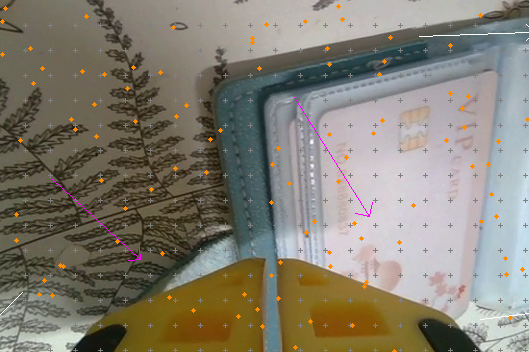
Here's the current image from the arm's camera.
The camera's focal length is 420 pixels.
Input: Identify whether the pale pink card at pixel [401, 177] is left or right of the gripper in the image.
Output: Right.
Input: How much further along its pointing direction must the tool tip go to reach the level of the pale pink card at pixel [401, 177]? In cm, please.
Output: About 2.5 cm.
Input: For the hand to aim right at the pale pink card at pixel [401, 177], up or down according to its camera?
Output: Up.
